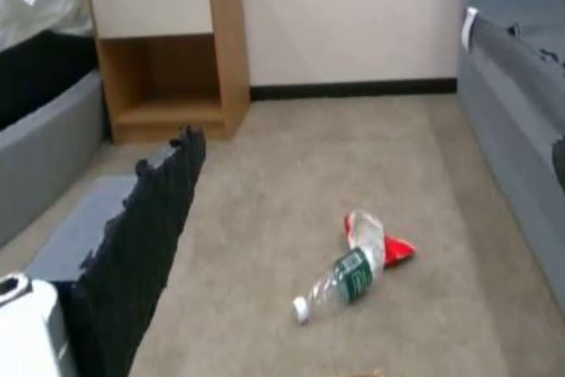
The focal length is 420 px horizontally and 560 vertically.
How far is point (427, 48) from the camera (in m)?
1.62
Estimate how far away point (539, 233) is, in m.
0.81
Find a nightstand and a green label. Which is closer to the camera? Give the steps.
Nightstand: pixel (168, 22), depth ≈ 128.9 cm
Green label: pixel (352, 271), depth ≈ 77.4 cm
Depths: 77.4 < 128.9
Answer: green label
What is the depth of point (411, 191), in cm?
110.2
